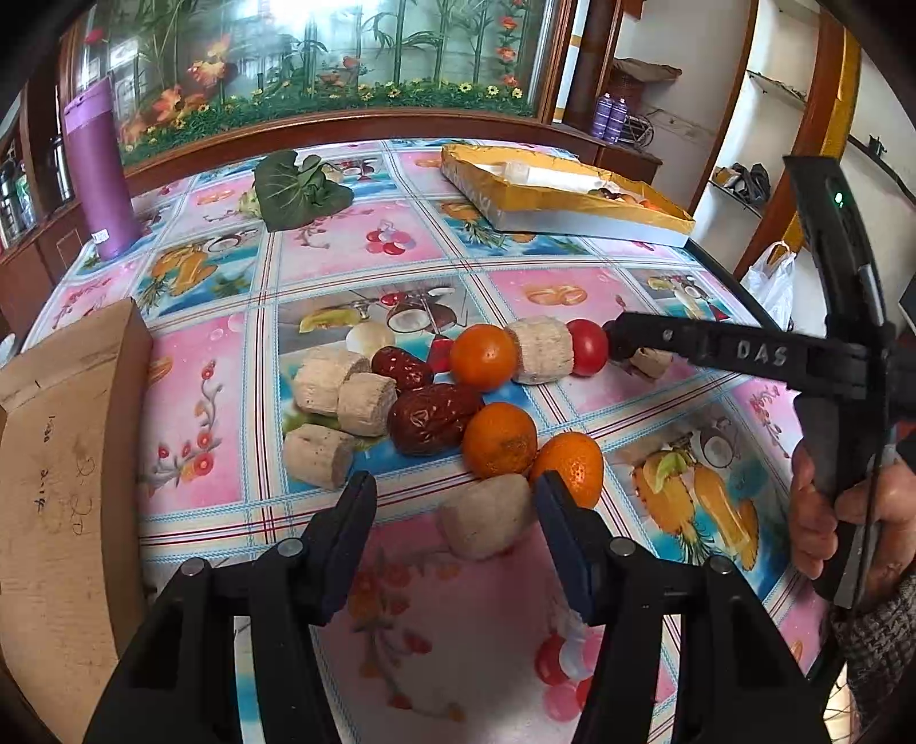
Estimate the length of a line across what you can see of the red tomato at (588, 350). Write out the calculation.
Real size ≈ 3.2 cm
Endpoints: (585, 319), (591, 376)
Apparent size = √((591 − 585)² + (376 − 319)²) = 57 px
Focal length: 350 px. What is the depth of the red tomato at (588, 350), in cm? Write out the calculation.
Depth = focal length × real size / apparent size = 350 × 3.2 / 57 = 19.6 cm
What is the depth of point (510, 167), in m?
0.372
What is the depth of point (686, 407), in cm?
19.1
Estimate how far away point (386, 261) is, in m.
0.242
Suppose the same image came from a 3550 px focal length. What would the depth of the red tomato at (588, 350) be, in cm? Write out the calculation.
Depth = focal length × real size / apparent size = 3550 × 3.2 / 57 = 199.3 cm
